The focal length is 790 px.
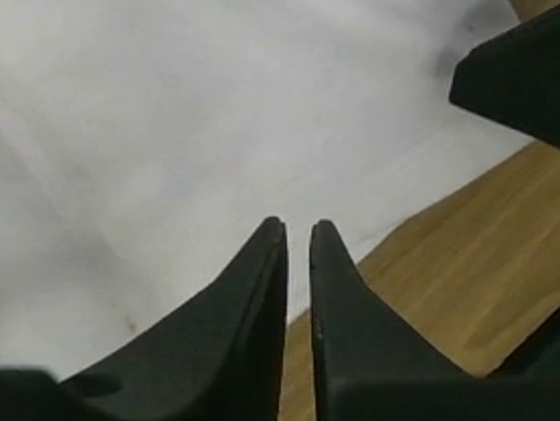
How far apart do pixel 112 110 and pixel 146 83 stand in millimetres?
10

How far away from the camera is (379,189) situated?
233 millimetres

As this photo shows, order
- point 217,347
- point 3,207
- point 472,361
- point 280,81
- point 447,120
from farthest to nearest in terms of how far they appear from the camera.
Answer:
point 472,361 → point 447,120 → point 280,81 → point 3,207 → point 217,347

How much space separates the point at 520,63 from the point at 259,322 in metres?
0.121

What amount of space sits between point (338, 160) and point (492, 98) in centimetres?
4.7

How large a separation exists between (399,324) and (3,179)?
0.116 m

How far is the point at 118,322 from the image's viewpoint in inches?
8.02

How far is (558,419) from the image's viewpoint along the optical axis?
3.3cm

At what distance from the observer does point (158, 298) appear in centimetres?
20.7

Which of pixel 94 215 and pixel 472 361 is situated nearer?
pixel 94 215

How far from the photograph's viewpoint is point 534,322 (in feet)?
0.936

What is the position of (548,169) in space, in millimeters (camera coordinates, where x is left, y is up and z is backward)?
(-93, 14, -269)

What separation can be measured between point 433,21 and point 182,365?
0.169 m

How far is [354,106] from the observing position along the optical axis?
8.69 inches

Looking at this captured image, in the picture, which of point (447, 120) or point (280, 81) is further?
point (447, 120)

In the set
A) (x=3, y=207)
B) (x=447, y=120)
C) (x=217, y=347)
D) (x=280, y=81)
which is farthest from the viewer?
(x=447, y=120)

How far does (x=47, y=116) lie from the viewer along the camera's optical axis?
0.595 ft

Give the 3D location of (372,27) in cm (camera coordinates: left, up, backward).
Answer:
(-2.6, 5.1, -21.7)

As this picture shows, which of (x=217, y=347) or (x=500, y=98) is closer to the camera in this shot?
(x=217, y=347)

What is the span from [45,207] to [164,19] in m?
0.052

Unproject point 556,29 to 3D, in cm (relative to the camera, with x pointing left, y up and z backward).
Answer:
(-6.6, 4.3, -18.1)

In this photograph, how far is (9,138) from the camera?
178mm

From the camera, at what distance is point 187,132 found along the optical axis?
0.652 ft
